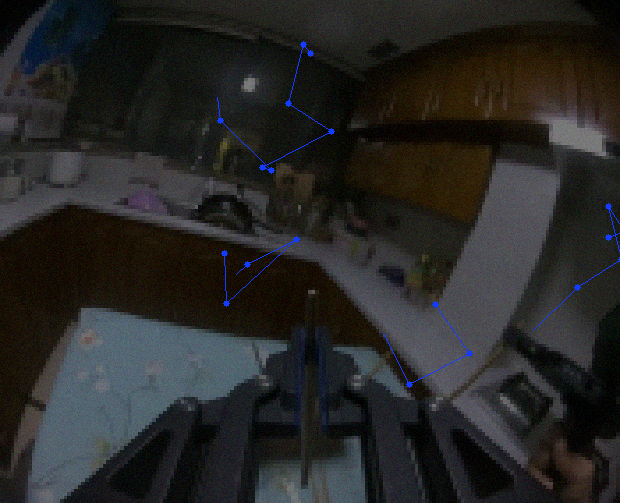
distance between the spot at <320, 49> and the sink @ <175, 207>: 1.46 m
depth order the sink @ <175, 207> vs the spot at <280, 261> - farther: the sink @ <175, 207>
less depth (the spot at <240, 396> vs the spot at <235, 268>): the spot at <240, 396>
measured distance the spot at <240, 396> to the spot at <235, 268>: 1.14 m
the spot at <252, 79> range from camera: 1.50 m
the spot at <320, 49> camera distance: 1.43 m
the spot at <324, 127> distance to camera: 1.68 m
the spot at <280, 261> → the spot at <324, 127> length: 1.07 m
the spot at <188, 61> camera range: 1.36 m
